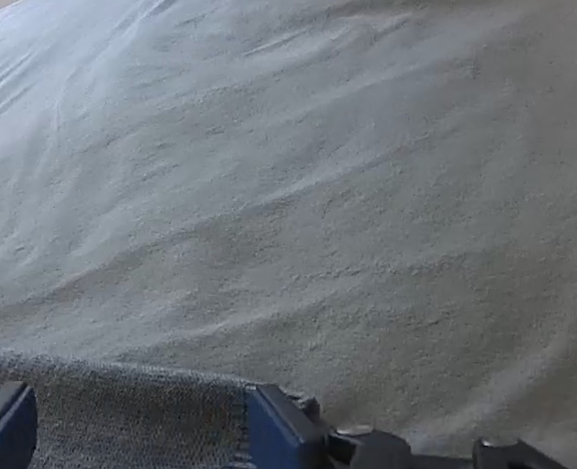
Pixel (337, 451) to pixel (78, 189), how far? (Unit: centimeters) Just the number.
26.0
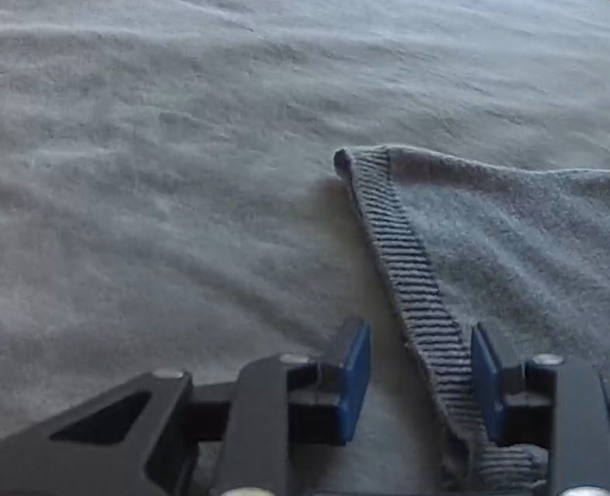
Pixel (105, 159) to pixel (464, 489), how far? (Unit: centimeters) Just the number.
14.7
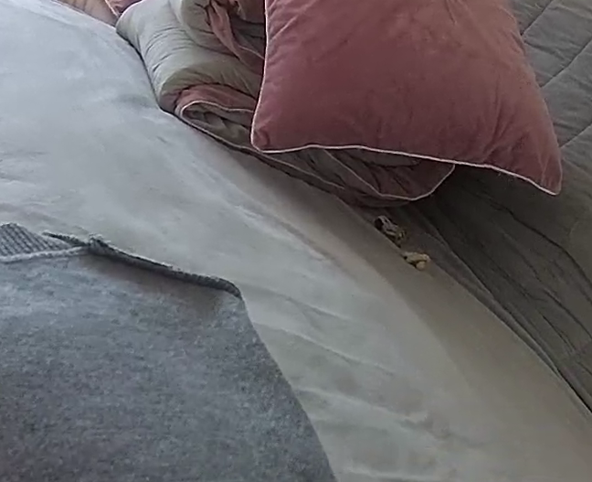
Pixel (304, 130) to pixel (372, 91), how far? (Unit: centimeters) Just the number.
9.7
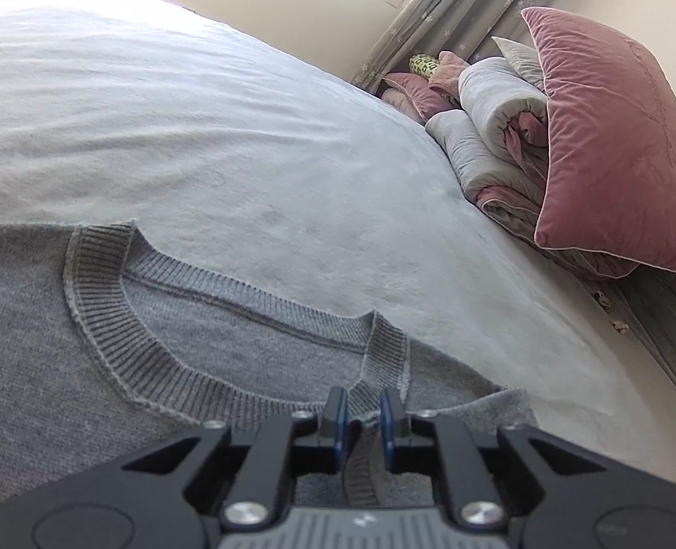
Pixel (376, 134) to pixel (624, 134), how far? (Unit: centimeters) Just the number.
44.9
